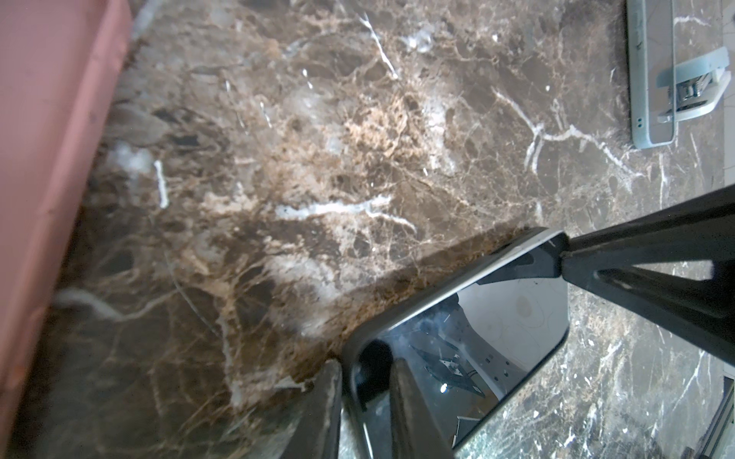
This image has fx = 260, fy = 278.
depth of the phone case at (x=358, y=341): 0.095 metres.
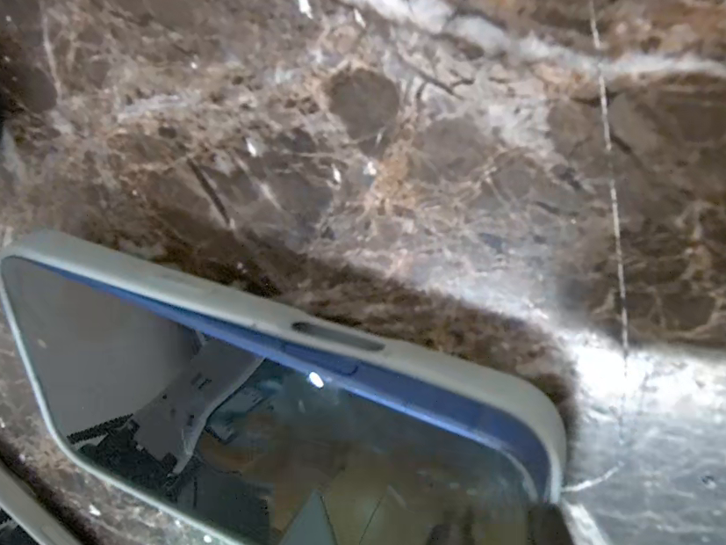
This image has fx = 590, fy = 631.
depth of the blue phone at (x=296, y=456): 0.152 metres.
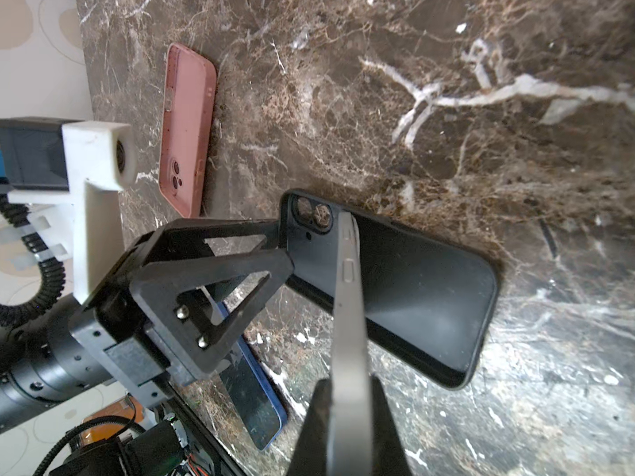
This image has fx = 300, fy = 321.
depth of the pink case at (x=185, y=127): 0.316 metres.
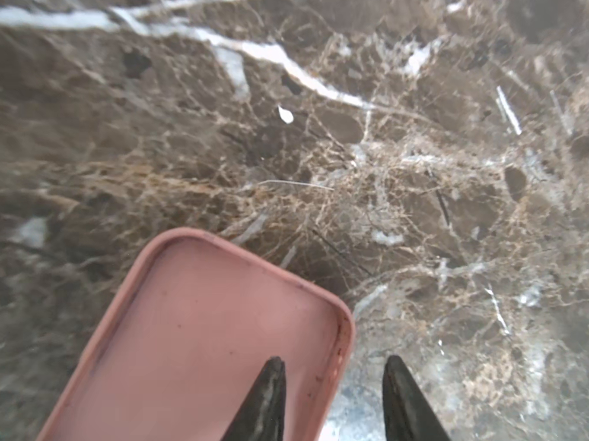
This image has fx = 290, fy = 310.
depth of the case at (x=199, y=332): 0.100 metres.
